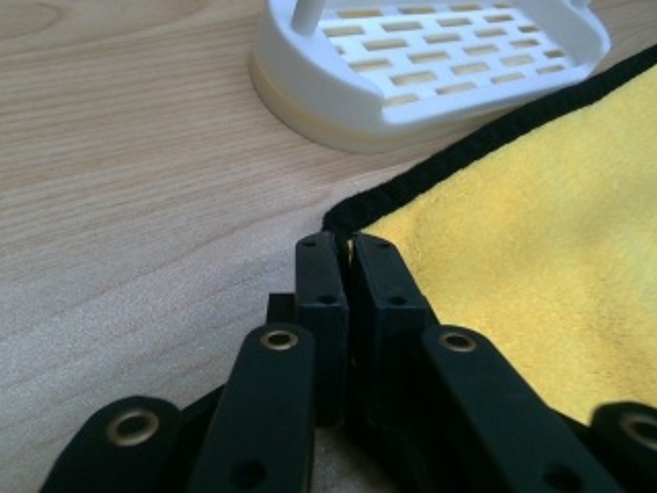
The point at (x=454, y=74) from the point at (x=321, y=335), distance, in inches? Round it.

Estimated: 5 inches.

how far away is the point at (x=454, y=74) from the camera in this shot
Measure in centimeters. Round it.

Approximately 17 centimeters.

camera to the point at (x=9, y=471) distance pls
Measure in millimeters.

Somewhere near 76 millimeters.

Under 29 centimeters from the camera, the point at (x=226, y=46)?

Yep.

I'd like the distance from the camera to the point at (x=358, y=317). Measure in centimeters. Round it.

Somewhere near 8 centimeters.

